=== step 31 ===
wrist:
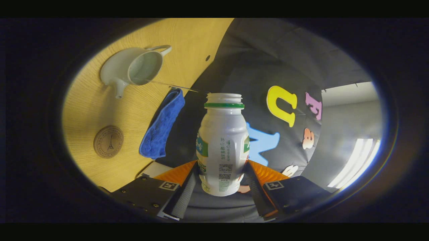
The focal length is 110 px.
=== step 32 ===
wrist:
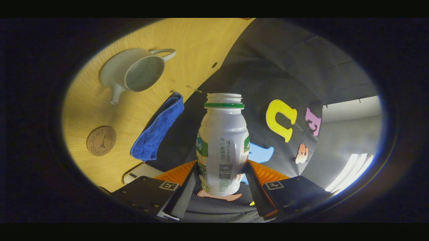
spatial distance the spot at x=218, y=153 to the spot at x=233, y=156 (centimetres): 1.5
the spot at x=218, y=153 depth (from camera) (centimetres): 10.2
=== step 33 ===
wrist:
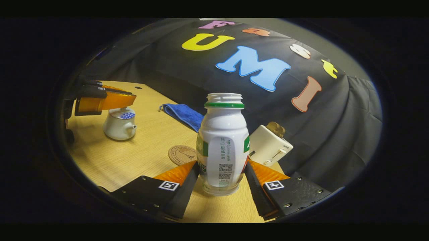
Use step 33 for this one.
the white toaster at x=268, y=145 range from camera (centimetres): 36.1
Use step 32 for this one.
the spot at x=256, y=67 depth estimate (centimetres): 59.8
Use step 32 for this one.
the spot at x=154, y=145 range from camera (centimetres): 39.1
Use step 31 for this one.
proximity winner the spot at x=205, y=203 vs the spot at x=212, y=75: spot at x=205, y=203
